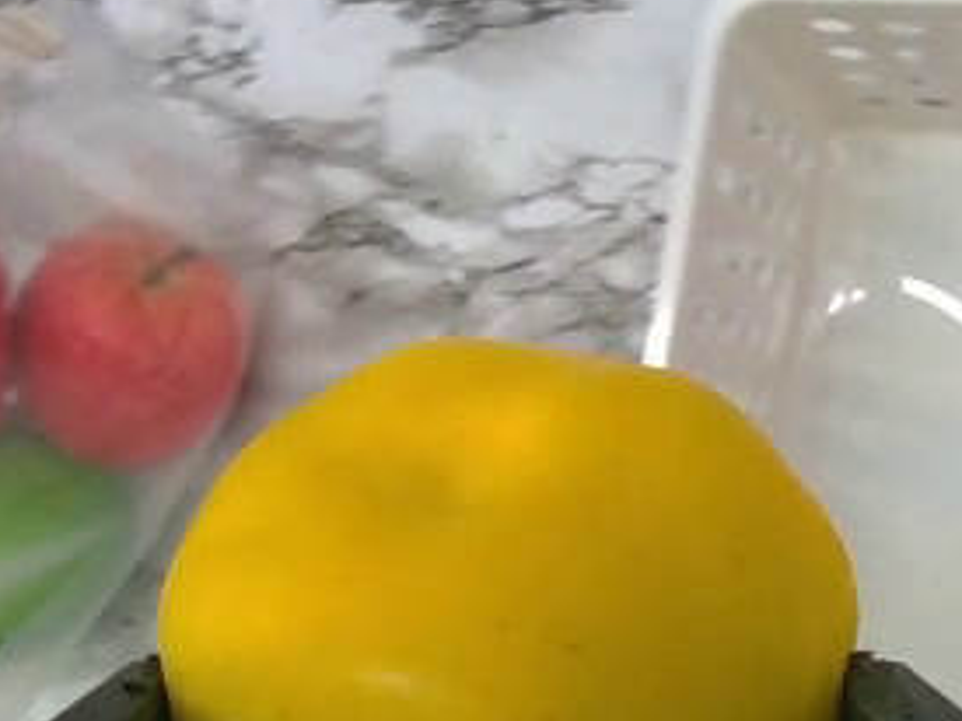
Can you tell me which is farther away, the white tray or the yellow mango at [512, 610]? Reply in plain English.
Probably the white tray.
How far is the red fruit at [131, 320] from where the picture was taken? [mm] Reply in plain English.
372 mm, roughly.
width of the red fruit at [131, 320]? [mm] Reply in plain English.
My estimate is 62 mm.
